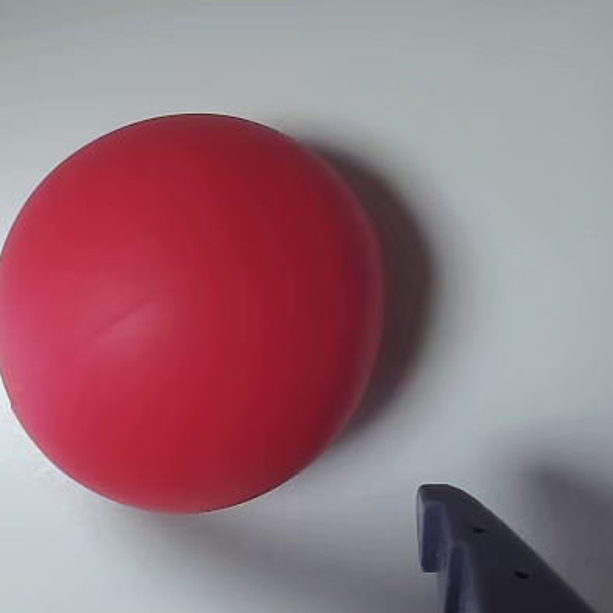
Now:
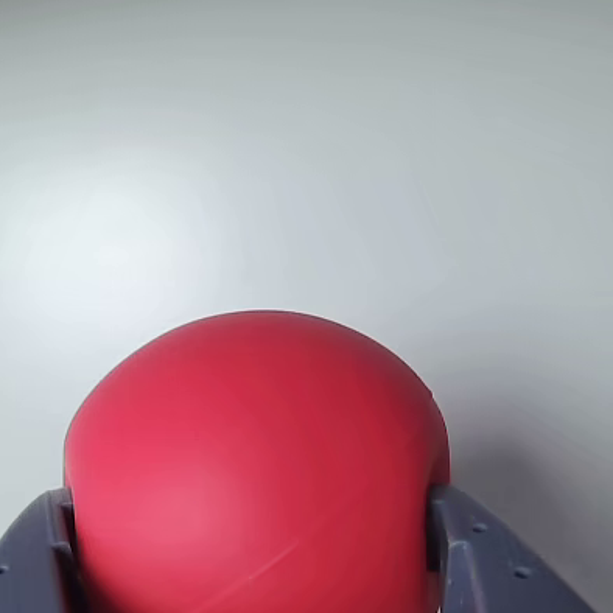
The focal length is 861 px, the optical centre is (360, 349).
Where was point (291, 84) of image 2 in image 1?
[35, 166]
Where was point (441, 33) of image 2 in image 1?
[252, 38]
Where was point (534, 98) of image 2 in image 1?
[417, 120]
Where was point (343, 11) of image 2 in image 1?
[100, 34]
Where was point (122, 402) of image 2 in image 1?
moved
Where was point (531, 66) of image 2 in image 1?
[407, 65]
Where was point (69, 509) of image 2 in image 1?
on the gripper
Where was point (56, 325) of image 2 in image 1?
out of view
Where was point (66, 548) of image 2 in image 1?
on the gripper
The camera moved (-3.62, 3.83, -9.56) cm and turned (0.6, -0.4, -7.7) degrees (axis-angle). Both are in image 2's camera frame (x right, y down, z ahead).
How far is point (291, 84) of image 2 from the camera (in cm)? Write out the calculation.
In image 1: (35, 166)
Lens distortion: too large to triangulate
Depth by eye ≈ 24.9 cm
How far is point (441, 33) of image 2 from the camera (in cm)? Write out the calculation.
In image 1: (252, 38)
Lens distortion: too large to triangulate
Depth by eye ≈ 24.7 cm
